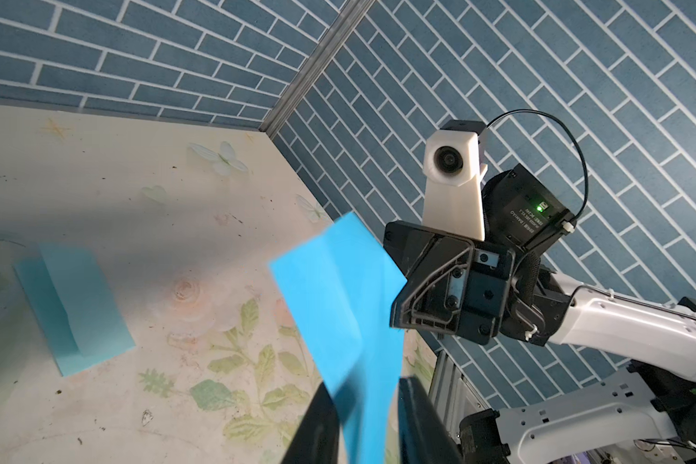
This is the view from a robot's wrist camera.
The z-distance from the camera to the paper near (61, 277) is 31.6 centimetres.
